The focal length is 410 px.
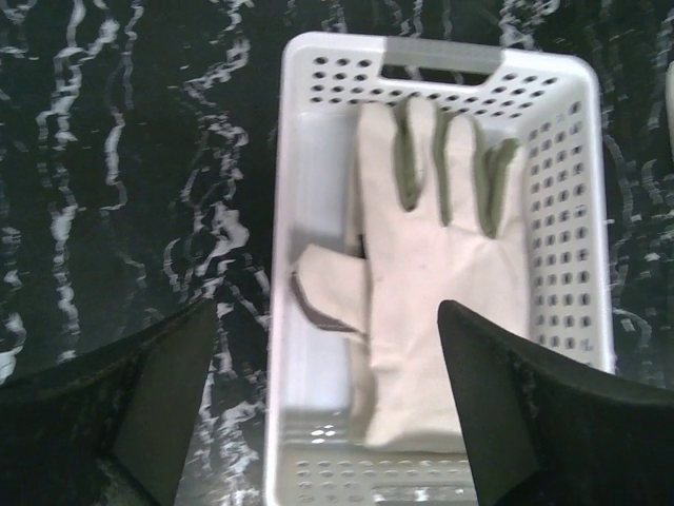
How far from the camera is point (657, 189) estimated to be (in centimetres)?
36.4

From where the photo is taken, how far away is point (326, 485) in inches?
10.09

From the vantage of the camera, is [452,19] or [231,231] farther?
[452,19]

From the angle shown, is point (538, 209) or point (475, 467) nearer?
point (475, 467)

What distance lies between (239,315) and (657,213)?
1.222ft

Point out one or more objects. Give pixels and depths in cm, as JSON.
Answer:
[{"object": "storage basket", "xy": [558, 211], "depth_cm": 29.9}]

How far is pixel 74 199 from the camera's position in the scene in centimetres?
31.7

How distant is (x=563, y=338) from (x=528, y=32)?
27.7cm

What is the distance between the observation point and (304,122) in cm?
33.5

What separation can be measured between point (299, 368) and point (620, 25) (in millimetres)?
428

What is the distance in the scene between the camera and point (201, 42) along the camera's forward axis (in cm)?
34.2

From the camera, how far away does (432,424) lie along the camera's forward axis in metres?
0.295

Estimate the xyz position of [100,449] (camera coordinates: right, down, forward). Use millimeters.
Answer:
(-42, 36, 76)

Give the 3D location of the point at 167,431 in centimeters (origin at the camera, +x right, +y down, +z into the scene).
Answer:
(-4.2, 4.5, 10.6)

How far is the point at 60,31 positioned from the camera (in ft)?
1.091

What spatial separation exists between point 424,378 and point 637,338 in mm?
198

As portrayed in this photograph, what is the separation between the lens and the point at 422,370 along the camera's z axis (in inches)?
11.78
